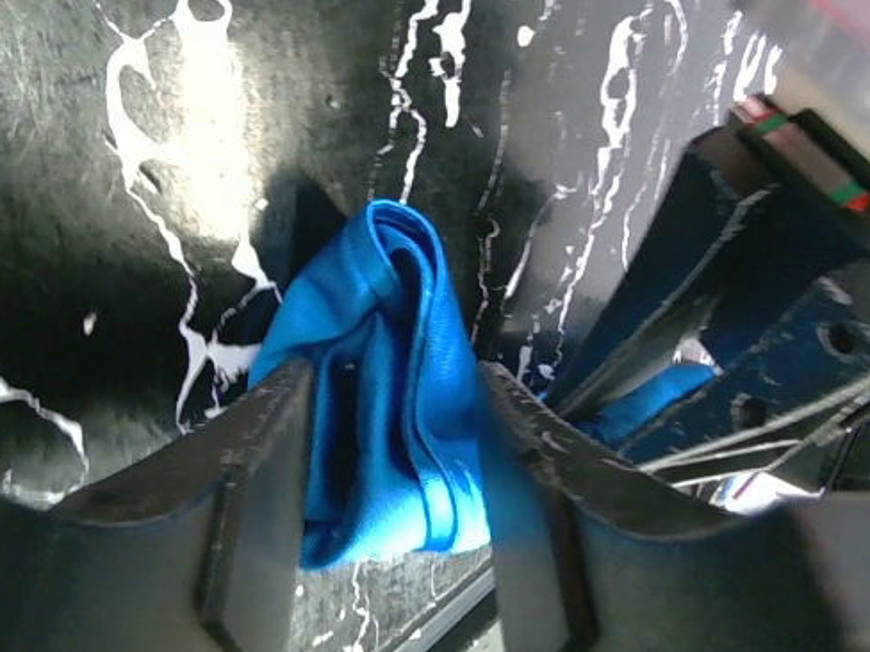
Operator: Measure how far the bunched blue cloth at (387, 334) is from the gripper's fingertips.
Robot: 0.9 centimetres
